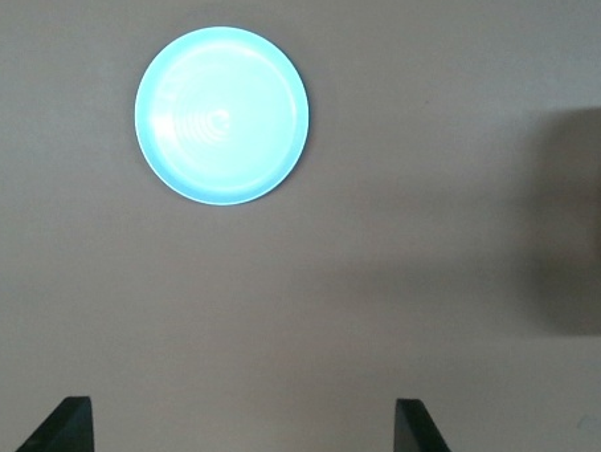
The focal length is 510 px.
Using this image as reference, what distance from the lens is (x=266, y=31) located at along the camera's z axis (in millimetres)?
550

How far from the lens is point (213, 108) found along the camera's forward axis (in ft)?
1.821

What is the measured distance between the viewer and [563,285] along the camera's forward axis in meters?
0.595

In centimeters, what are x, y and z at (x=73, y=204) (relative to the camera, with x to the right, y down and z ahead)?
(-25.8, -2.4, 57.0)

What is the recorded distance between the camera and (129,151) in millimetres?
563

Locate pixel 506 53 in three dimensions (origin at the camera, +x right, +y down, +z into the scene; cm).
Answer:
(22.0, -18.4, 56.0)

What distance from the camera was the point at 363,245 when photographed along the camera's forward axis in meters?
0.584

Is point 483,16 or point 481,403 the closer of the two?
point 483,16

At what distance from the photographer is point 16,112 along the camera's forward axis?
0.554 meters

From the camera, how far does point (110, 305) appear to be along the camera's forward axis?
586 millimetres

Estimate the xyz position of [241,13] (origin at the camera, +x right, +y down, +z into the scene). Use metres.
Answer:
(-0.063, -0.226, 0.547)

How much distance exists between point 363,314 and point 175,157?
277 mm

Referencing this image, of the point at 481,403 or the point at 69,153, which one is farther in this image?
the point at 481,403

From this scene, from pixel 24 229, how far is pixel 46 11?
0.795 ft

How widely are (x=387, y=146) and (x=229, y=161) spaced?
0.174m

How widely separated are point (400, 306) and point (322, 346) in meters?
0.101

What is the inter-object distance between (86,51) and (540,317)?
0.590m

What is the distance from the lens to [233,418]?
0.608 metres

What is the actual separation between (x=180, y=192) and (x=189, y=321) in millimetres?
152

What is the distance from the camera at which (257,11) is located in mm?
547
